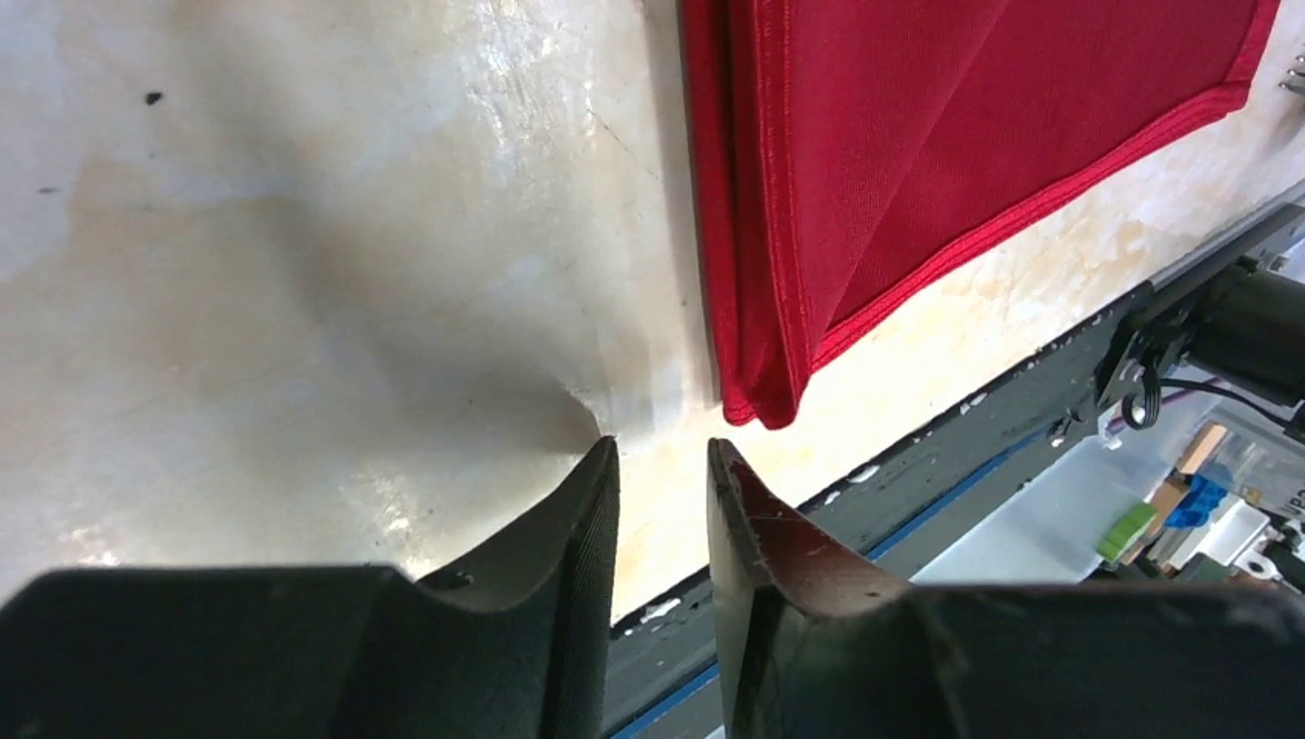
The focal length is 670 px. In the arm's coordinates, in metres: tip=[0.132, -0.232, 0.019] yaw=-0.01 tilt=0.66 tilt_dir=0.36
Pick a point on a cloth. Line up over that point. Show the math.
Cloth: pixel (908, 122)
Spot straight below the gripper: (635, 428)
Offset right in the picture ≈ 0.067 m
Offset up in the picture ≈ 0.062 m
Picture right, in the arm's axes = (cos(yaw), sin(yaw)) = (cos(-0.01), sin(-0.01)) = (1.000, -0.010)
Picture up, in the arm's axes = (-sin(yaw), cos(yaw)) = (0.010, 1.000)
Move = offset right × picture right + offset up × picture up = 0.067 × (1.000, -0.010) + 0.062 × (0.010, 1.000) = (0.068, 0.061) m
New position = tip + move = (0.132, -0.232) + (0.068, 0.061) = (0.200, -0.171) m
Distance to move = √(0.068² + 0.061²) = 0.091 m
Lined up to begin with (within 0.02 m)? 0.091 ≥ 0.02, so no
